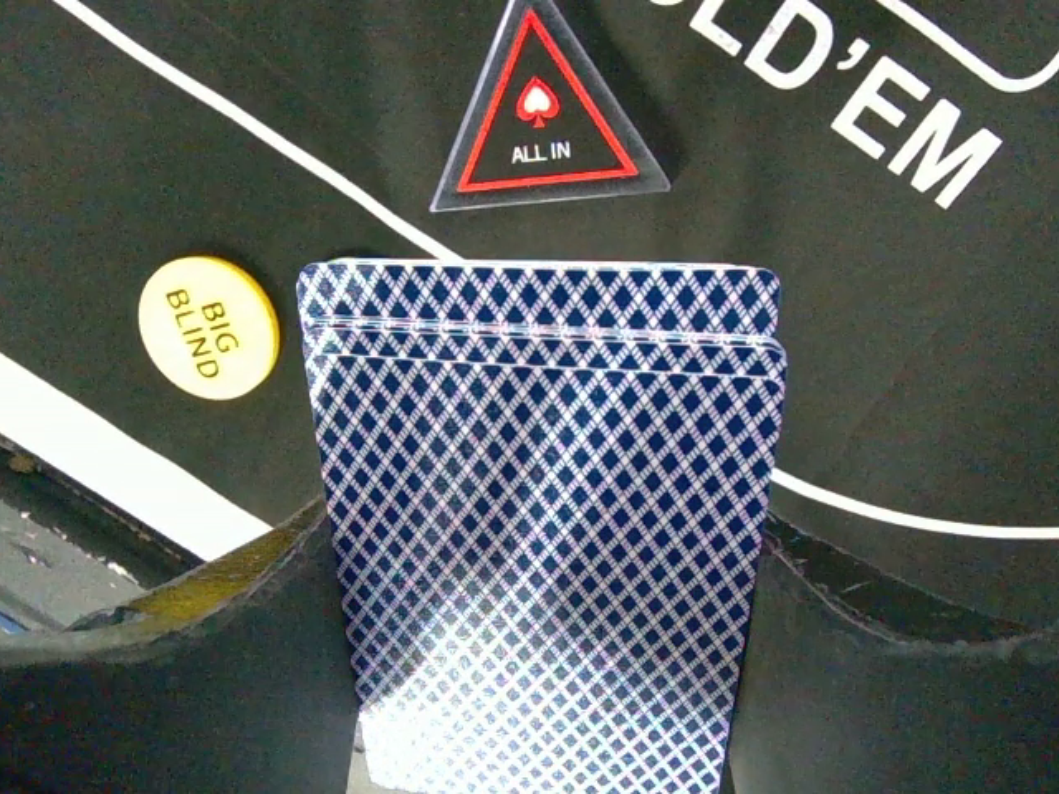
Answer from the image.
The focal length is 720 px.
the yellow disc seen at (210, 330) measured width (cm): 5
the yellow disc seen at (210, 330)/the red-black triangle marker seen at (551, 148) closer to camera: red-black triangle marker
